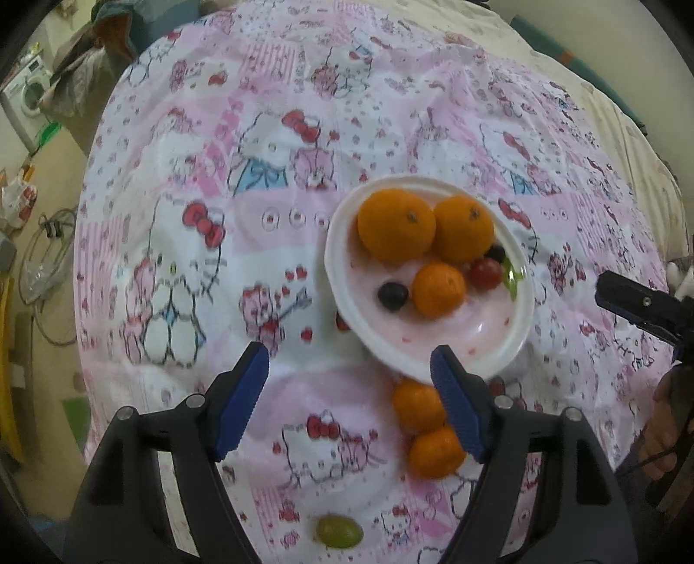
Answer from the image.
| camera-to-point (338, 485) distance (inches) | 5.9 |
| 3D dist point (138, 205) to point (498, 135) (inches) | 18.5 |
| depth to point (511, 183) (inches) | 11.2 |
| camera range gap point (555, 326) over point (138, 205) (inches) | 1.1 |
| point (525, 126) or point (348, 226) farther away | point (525, 126) |
